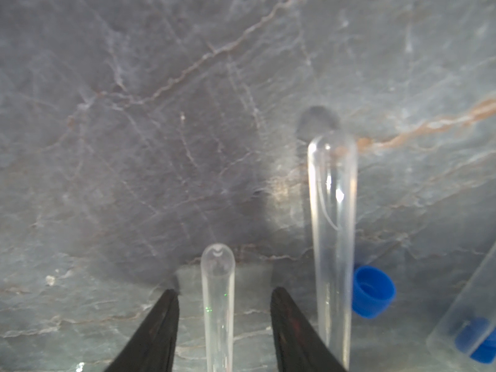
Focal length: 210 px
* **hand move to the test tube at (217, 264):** Left by 0.002m, then up by 0.018m, then forward by 0.004m.
